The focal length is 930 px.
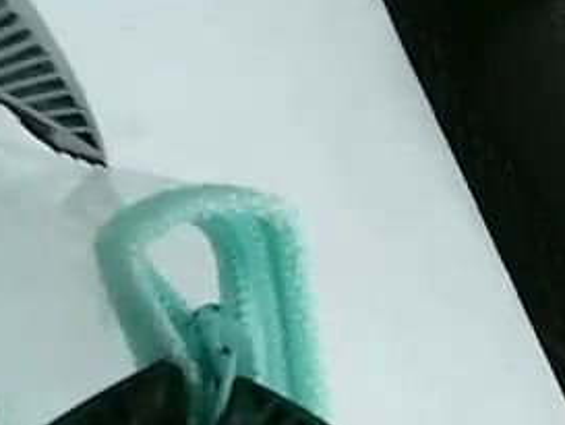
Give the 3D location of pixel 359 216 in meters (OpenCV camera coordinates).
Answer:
(0.042, 0.002, 0.517)

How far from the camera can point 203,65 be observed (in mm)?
485

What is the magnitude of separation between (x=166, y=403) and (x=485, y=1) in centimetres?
71.9

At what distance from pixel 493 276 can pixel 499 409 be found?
0.264ft

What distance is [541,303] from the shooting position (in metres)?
0.818

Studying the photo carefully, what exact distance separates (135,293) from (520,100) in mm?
704

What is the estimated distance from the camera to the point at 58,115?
0.574 ft

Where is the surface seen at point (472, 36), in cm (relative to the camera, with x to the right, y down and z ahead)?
(16.1, -14.9, 80.5)

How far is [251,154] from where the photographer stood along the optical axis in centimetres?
48.5

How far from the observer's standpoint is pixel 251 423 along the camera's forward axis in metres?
0.118

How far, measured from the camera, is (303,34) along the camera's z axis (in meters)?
0.537

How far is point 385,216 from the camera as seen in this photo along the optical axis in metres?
0.530

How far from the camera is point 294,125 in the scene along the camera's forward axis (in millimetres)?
511

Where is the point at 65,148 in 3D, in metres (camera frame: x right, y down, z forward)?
(-0.042, -0.012, 0.180)

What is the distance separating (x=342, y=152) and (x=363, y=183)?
2.1cm

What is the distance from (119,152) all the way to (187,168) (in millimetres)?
37

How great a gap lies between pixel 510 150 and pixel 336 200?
0.362 m

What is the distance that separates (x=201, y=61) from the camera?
48.5 centimetres
